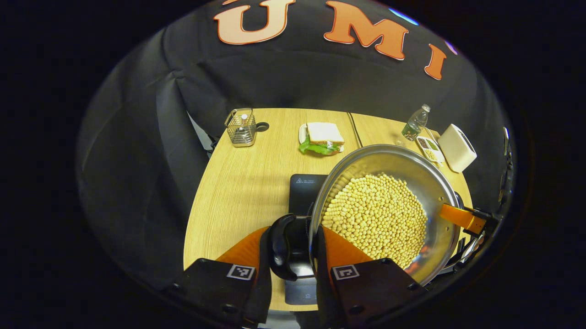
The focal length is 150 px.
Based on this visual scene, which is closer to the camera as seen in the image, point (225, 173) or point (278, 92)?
point (225, 173)

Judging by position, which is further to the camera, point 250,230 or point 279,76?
point 279,76

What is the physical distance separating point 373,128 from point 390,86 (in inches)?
9.36

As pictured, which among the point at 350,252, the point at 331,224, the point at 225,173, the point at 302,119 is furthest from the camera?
the point at 302,119

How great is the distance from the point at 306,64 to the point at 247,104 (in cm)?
36.1

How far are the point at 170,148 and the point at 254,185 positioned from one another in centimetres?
55.3

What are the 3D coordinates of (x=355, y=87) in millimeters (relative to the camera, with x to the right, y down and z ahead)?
(258, -378, 482)

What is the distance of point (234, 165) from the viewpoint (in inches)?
16.80

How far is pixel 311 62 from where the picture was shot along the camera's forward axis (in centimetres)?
42.4

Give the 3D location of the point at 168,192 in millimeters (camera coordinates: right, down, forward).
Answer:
(-620, 144, 521)

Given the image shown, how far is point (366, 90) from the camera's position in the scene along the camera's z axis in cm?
47.9

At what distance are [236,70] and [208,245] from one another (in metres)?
0.733

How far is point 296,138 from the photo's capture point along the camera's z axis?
19.27 inches

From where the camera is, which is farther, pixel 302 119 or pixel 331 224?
pixel 302 119

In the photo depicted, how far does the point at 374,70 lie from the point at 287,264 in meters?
0.665

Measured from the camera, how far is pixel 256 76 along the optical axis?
1.655ft

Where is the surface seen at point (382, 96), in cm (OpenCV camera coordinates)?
(38.9, -35.2, 47.9)

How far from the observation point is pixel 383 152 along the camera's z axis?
0.189 metres

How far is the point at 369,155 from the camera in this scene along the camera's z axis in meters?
0.187

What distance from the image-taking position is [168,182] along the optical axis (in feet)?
1.710

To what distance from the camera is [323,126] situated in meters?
0.463

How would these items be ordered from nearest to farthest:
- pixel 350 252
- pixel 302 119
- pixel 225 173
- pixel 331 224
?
pixel 350 252 → pixel 331 224 → pixel 225 173 → pixel 302 119

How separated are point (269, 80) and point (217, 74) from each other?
10.61 inches
